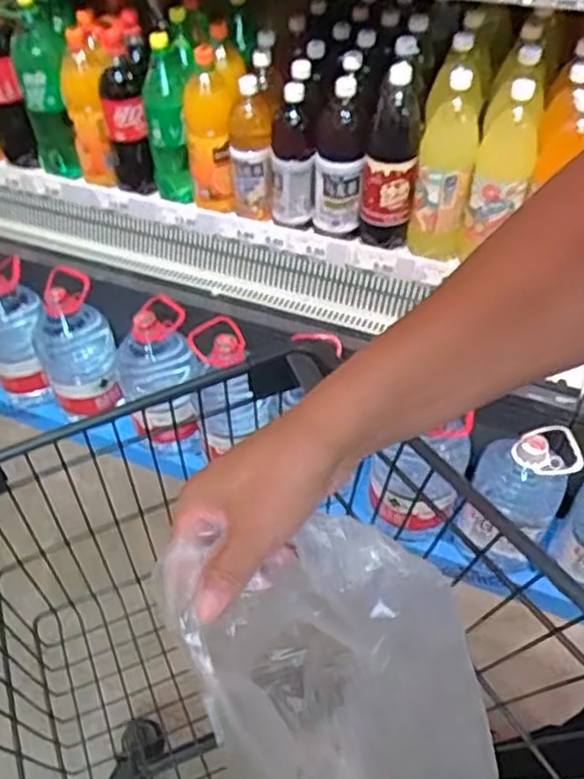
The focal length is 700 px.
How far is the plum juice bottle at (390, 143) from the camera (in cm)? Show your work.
Endpoints: (403, 60), (379, 247)
True span: about 30.8 cm
Apparent span = sqrt((403 - 379)^2 + (247 - 60)^2) = 189 px
Depth = focal length * true span / apparent span = 700 * 30.8 / 189 = 114.1 cm
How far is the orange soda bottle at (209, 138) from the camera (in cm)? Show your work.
Endpoints: (208, 42), (211, 211)
True span: about 30.6 cm
Apparent span = sqrt((211 - 208)^2 + (211 - 42)^2) = 169 px
Depth = focal length * true span / apparent span = 700 * 30.6 / 169 = 126.7 cm
